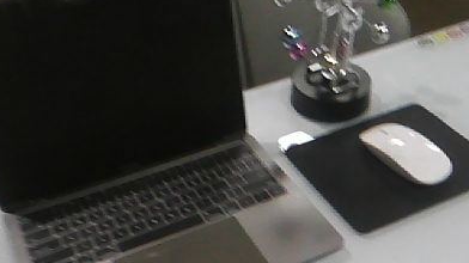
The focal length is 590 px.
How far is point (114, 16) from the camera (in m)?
0.58
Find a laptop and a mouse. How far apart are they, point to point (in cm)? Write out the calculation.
Laptop: at (97, 87), depth: about 61.1 cm
Mouse: at (404, 150), depth: about 67.2 cm
Offset in the image plane: about 34.2 cm
Depth offset = 67.2 - 61.1 = 6.1 cm
Total distance = sqrt(offset in the image plane^2 + depth offset^2) = sqrt(34.2^2 + 6.1^2) = 34.7 cm
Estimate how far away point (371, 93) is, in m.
0.80
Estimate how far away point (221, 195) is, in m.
0.64
